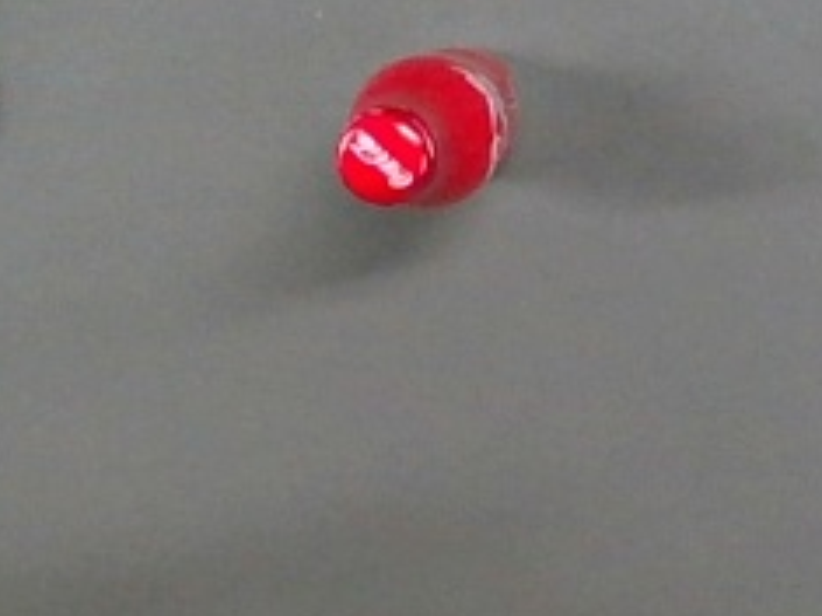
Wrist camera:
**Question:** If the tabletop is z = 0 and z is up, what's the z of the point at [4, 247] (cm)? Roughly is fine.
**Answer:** Its height is 0 centimetres.

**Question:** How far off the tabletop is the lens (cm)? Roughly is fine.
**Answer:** It's 56 centimetres up.

